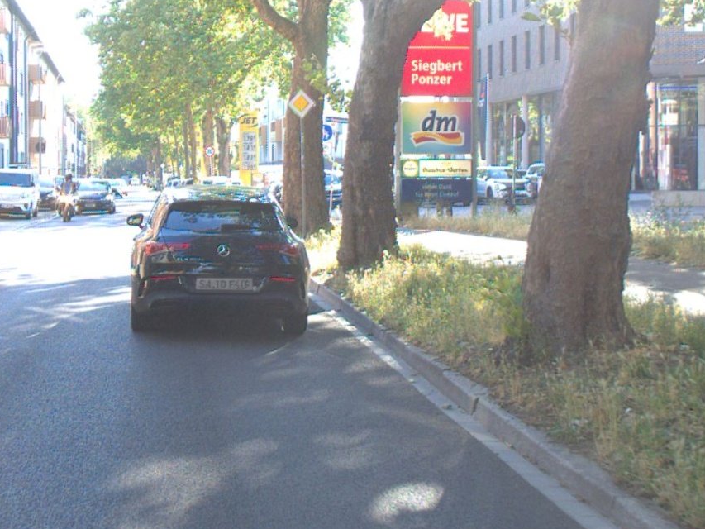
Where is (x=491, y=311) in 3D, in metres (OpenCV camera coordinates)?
(1.15, 0.37, 11.42)

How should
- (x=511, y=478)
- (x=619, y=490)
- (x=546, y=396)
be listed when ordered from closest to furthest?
(x=619, y=490)
(x=511, y=478)
(x=546, y=396)

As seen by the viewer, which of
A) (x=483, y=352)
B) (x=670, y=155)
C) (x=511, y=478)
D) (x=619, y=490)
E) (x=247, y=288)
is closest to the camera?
(x=619, y=490)

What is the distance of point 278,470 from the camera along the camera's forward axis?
700 cm

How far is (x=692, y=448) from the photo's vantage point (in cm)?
656

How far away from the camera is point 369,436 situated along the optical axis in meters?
8.22

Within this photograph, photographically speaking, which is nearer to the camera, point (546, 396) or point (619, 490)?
point (619, 490)

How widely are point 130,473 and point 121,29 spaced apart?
205ft

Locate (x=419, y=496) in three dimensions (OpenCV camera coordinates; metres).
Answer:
(0.32, 1.08, 6.71)

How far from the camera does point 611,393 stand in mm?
7870

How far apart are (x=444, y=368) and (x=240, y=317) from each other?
3.09 meters

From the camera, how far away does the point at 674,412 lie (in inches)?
311

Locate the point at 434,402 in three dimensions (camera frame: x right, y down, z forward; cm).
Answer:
(56, 91, 949)

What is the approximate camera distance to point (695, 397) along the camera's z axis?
8.00m

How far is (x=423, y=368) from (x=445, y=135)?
26.9 metres

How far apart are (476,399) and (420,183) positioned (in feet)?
93.7

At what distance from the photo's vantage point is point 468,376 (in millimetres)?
9852

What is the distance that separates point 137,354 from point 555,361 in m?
3.94

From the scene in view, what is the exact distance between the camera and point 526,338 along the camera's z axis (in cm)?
981

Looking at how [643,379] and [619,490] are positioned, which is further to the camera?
[643,379]

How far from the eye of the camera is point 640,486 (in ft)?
21.7

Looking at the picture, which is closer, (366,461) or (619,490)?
(619,490)

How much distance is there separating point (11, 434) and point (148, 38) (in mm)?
59526
